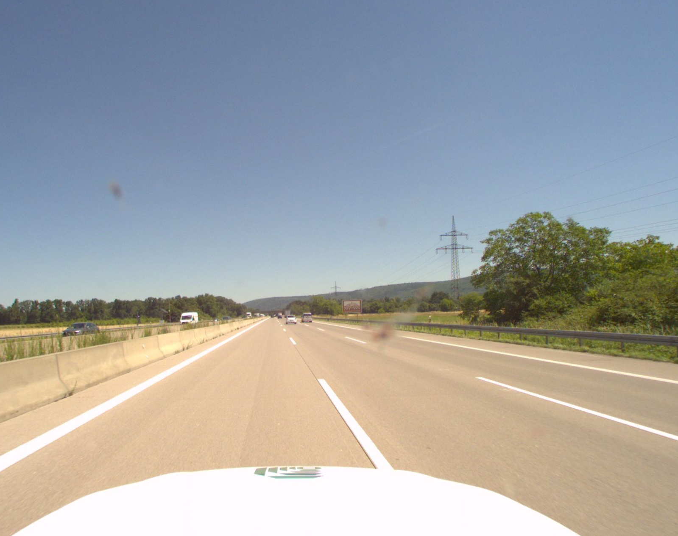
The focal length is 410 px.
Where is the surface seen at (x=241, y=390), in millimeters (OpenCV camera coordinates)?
(-2036, 2471, 8030)

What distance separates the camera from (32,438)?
4583mm

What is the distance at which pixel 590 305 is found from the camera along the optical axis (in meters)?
32.8

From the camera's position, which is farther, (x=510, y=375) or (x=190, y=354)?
(x=190, y=354)

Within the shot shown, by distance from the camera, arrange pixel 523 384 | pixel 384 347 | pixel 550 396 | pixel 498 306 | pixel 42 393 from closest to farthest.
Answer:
1. pixel 42 393
2. pixel 550 396
3. pixel 523 384
4. pixel 384 347
5. pixel 498 306

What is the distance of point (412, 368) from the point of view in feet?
38.4

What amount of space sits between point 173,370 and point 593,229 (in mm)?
38068

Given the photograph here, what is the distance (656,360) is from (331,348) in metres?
11.1

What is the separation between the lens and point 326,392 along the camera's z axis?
309 inches

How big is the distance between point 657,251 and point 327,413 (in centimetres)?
3653

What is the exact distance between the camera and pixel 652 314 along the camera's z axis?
80.5ft

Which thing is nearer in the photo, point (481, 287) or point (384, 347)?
point (384, 347)

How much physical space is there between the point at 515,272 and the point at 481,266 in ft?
9.41

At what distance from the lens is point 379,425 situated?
18.4 feet

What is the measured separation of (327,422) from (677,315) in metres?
24.9

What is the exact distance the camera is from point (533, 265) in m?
39.8

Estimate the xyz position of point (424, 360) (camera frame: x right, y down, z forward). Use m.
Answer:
(2.65, 2.99, 13.54)

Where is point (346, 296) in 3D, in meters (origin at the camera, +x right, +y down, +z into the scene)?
(0.86, 5.29, 77.18)

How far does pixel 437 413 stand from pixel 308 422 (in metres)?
2.03

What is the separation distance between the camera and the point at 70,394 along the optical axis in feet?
23.6

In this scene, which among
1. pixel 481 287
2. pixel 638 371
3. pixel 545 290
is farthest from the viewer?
pixel 481 287

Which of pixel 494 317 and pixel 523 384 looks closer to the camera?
pixel 523 384

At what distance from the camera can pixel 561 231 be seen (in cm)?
3961
